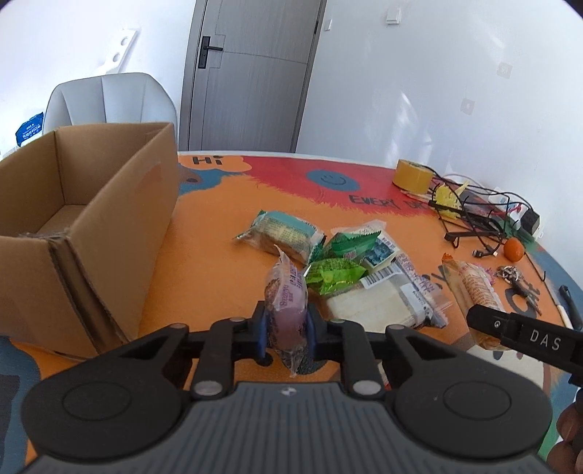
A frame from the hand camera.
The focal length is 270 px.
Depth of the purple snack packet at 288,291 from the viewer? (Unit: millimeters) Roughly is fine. 131
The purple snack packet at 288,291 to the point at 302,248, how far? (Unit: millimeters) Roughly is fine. 120
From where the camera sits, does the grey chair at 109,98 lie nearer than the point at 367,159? yes
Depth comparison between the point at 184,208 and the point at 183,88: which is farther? point at 183,88
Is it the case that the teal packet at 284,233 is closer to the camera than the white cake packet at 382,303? no
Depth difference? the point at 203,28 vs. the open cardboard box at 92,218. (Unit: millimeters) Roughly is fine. 1169
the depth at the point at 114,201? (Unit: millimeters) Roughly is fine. 116
